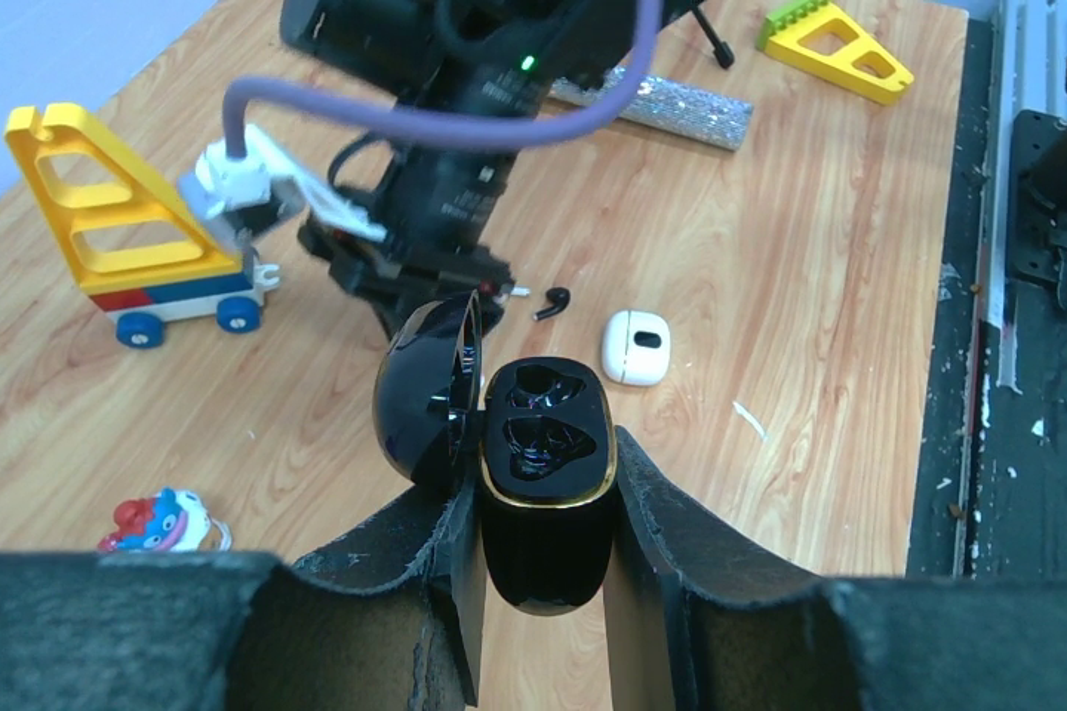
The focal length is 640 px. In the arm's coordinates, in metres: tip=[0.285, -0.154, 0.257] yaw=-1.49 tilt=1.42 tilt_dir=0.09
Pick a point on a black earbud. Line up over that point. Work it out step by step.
Black earbud: at (559, 295)
Going straight down, the gripper lands at: (549, 436)
Gap right in the picture ~ 0.002 m
Gap up in the picture ~ 0.213 m
Picture right, in the arm's axes = (cos(yaw), sin(yaw)) = (cos(-1.49), sin(-1.49)) = (0.081, -0.997)
Picture up, in the arm's axes = (-sin(yaw), cos(yaw)) = (0.997, 0.081)
Move = gap right * picture right + gap up * picture up = 0.002 * (0.081, -0.997) + 0.213 * (0.997, 0.081) = (0.213, 0.015) m
New position = tip + move = (0.285, -0.154) + (0.213, 0.015) = (0.498, -0.139) m
Length of the move = sqrt(0.213**2 + 0.015**2) = 0.214 m
Lined up already (within 0.02 m)? 0.214 >= 0.02, so no
